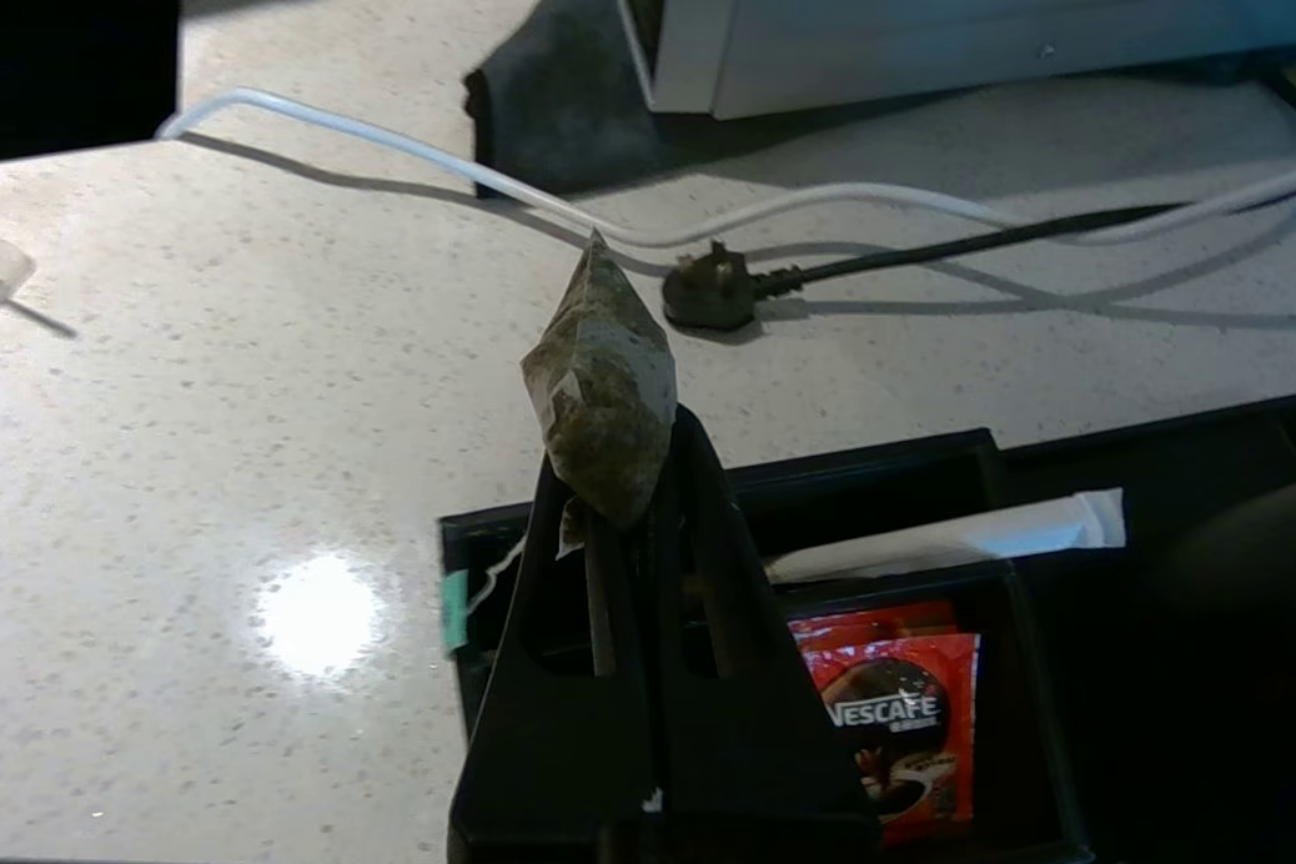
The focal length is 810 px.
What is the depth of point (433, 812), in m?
0.273
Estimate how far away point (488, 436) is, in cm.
33.0
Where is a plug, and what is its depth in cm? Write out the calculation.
Pixel: (709, 285)
Opposite edges: (663, 285), (756, 285)
Size in the image = 756 − 663 = 93 px
Real size ≈ 4.0 cm
Depth = focal length × real size / size in the image = 810 × 4.0 / 93 = 34.8 cm
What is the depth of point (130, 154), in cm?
37.6
